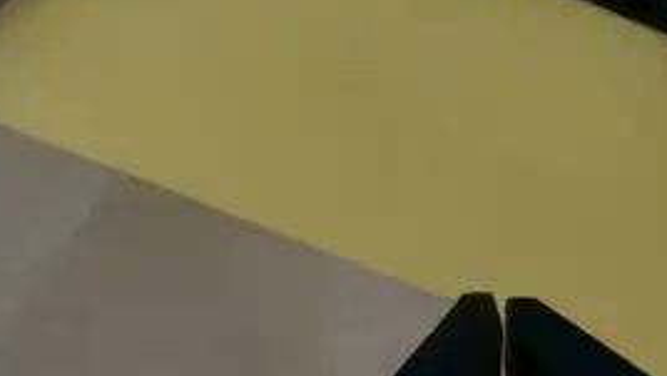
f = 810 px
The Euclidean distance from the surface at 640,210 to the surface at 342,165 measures 13.5 centimetres.
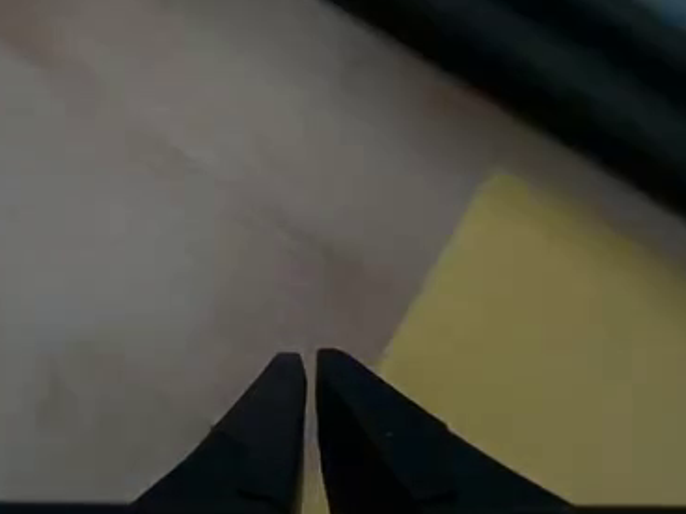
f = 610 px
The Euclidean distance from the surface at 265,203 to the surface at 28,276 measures 4.9 centimetres.
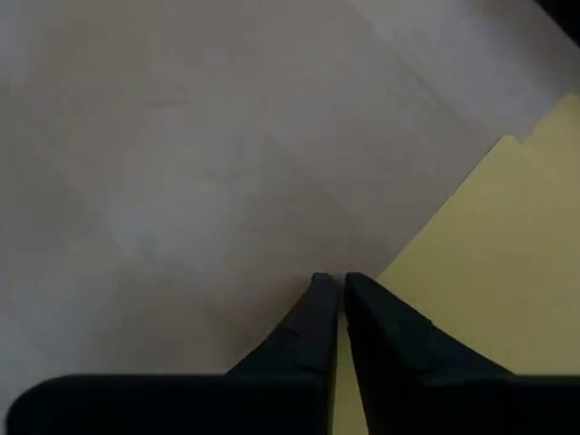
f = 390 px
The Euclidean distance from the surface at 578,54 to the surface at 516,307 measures 6.9 centimetres.
